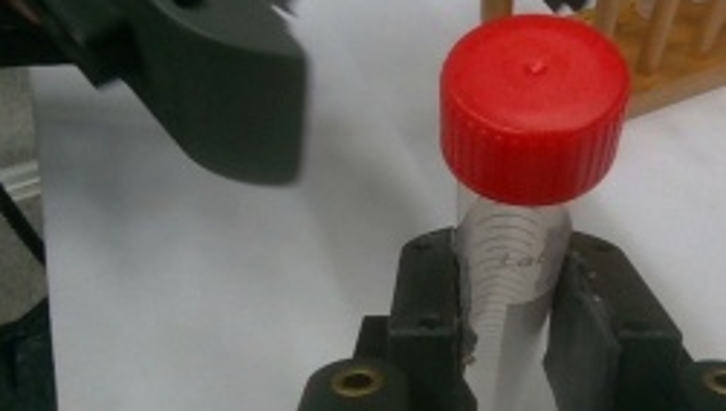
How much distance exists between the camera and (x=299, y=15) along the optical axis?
1.214ft

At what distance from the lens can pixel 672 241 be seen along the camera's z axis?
9.17 inches

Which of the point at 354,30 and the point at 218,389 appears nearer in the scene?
the point at 218,389

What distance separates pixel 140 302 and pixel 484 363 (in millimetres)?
185

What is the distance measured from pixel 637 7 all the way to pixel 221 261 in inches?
9.16

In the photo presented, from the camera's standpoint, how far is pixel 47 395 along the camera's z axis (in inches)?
11.24

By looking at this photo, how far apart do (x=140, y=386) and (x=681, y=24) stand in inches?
11.21

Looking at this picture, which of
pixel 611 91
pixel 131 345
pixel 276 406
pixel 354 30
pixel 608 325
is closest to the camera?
pixel 611 91

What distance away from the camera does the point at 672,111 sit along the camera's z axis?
280 mm

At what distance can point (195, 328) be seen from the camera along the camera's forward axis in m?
0.240

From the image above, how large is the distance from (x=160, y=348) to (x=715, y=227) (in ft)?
0.714

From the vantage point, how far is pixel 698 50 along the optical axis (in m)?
0.276

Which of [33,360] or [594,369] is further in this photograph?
[33,360]

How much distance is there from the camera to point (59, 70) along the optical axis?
366mm

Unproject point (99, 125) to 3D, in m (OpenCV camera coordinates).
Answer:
(-0.127, -0.038, 0.330)

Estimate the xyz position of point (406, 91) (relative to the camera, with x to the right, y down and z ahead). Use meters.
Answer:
(0.023, -0.056, 0.315)

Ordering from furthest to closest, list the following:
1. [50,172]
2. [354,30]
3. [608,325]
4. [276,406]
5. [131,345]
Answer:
[354,30] > [50,172] > [131,345] > [276,406] > [608,325]

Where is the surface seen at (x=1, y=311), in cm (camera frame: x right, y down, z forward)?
(-59.5, 17.9, 111.7)

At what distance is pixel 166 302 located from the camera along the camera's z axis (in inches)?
9.87

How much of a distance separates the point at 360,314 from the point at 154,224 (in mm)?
103

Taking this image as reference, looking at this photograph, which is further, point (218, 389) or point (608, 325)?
point (218, 389)

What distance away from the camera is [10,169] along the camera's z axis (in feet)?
4.332

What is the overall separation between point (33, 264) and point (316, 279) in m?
1.075
